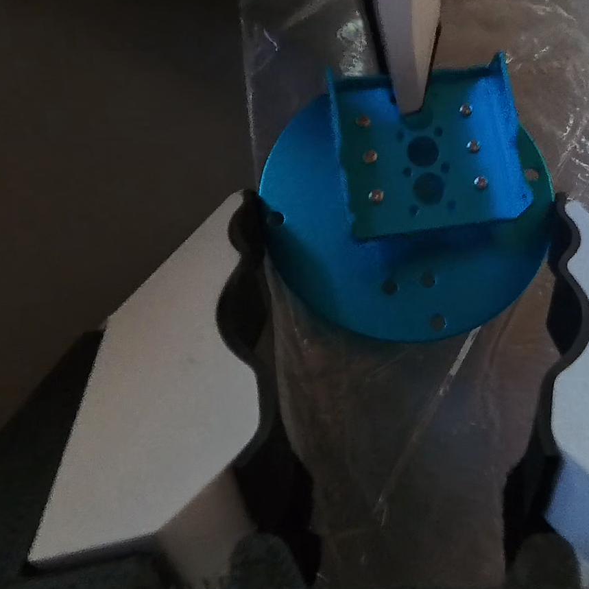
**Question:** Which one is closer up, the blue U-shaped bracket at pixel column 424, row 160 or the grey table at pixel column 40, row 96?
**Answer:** the blue U-shaped bracket

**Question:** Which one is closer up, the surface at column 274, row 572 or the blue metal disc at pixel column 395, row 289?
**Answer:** the surface at column 274, row 572

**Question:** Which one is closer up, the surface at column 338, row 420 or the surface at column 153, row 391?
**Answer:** the surface at column 153, row 391

